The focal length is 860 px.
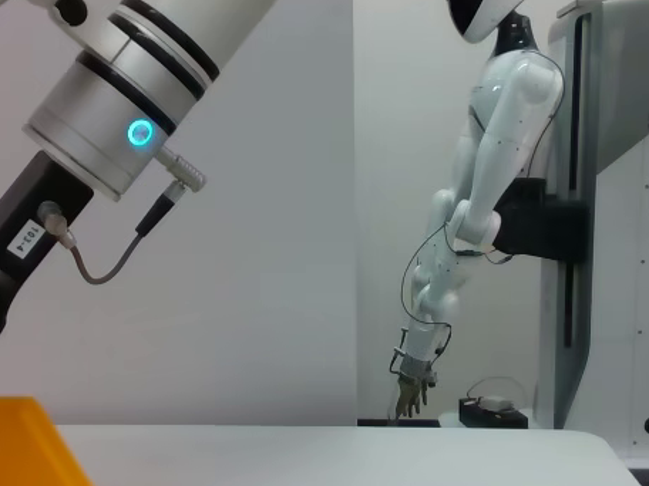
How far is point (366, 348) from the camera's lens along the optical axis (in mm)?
2388

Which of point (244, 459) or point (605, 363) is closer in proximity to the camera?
point (244, 459)

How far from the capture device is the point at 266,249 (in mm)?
783

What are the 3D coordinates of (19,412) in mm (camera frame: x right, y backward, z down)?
(-159, -445, 89)

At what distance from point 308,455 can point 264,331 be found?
14.0 centimetres

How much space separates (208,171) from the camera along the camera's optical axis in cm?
77.5

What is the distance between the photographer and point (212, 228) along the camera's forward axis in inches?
30.71

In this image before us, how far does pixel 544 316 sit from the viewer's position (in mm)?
2159

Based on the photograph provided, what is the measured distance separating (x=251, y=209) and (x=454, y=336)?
155.0cm

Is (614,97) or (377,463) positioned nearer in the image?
(377,463)

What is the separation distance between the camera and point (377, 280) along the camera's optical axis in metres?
2.366

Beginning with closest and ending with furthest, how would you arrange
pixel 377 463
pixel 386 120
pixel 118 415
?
pixel 377 463 < pixel 118 415 < pixel 386 120

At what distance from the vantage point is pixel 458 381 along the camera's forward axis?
7.442 ft

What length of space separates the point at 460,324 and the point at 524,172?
0.442 metres

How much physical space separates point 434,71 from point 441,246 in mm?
564

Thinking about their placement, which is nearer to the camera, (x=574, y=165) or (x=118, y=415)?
(x=118, y=415)

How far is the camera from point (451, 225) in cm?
192.3

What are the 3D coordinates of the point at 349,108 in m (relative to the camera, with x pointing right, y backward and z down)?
(0.022, -0.773, -0.119)

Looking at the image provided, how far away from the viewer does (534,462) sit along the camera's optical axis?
66.8cm

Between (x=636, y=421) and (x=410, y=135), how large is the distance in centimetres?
90.0

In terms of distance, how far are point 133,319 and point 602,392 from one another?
1458 millimetres

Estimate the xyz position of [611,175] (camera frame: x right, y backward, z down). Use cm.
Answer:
(62.5, -193.7, -14.7)

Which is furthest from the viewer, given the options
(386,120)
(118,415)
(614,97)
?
(386,120)
